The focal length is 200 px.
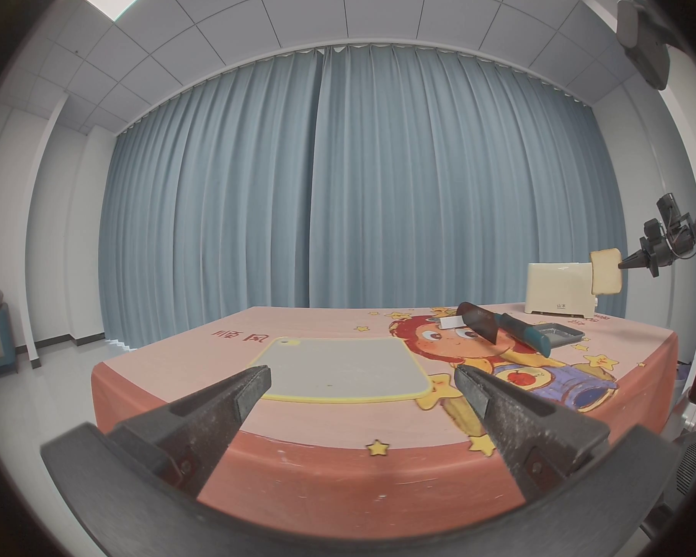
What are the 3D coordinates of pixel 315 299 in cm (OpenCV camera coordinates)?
(-18.9, 12.2, 115.7)

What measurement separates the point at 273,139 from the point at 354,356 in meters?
1.510

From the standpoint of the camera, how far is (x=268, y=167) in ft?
3.901

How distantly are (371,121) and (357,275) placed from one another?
3.427ft

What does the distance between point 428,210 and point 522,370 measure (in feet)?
3.540

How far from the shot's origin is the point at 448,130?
42.24 inches

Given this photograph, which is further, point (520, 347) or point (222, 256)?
point (222, 256)

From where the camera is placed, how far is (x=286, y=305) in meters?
1.196

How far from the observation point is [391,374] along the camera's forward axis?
0.823 ft

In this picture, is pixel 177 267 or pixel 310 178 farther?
pixel 177 267

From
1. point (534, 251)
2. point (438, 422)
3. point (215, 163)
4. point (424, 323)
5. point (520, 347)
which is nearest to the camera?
point (438, 422)

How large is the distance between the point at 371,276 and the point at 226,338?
0.895m

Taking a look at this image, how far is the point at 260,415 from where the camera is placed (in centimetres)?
17.0

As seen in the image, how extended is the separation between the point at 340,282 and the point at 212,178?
124.7cm

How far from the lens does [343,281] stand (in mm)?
1169

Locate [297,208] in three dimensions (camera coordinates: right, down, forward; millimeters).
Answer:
(-305, -417, 1147)

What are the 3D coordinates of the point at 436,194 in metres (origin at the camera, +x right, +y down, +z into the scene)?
(0.546, -0.518, 1.106)

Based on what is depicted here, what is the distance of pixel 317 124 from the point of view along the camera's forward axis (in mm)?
1131

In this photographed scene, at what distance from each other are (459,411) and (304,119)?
165.4 centimetres

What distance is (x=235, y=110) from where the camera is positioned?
1213mm

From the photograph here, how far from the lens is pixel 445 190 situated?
1.093m

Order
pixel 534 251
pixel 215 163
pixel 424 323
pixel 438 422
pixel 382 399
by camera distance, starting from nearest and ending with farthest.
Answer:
1. pixel 438 422
2. pixel 382 399
3. pixel 424 323
4. pixel 534 251
5. pixel 215 163

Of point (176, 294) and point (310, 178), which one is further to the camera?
point (176, 294)
